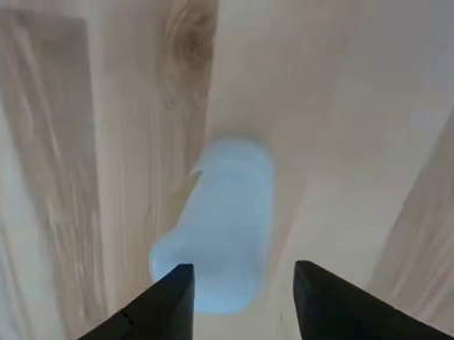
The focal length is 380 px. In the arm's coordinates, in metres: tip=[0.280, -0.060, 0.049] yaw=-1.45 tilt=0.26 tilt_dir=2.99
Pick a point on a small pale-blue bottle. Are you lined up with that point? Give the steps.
Small pale-blue bottle: pixel (219, 227)
Spot straight below the gripper: (242, 280)
Offset right in the picture ~ -0.008 m
Offset up in the picture ~ 0.008 m
Picture right, in the arm's axes = (cos(yaw), sin(yaw)) = (cos(-1.45), sin(-1.45)) = (0.121, -0.993)
Picture up, in the arm's axes = (-sin(yaw), cos(yaw)) = (0.993, 0.121)
Move = offset right * picture right + offset up * picture up = -0.008 * (0.121, -0.993) + 0.008 * (0.993, 0.121) = (0.007, 0.009) m
New position = tip + move = (0.280, -0.060) + (0.007, 0.009) = (0.287, -0.051) m
Length of the move = sqrt(0.007**2 + 0.009**2) = 0.011 m
Lined up (within 0.02 m)? 0.011 < 0.02, so yes
